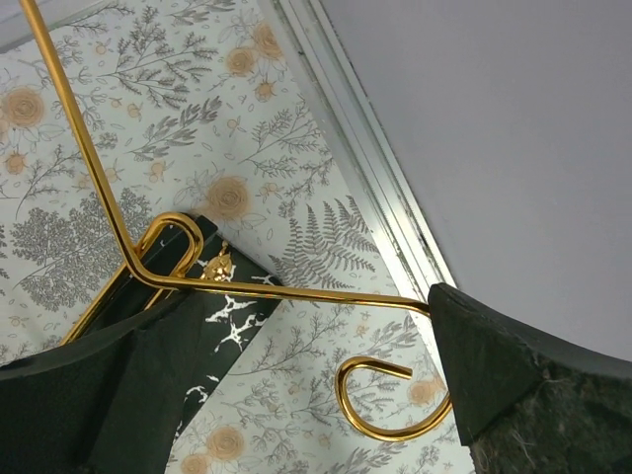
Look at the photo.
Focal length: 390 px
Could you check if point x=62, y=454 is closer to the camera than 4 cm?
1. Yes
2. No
2
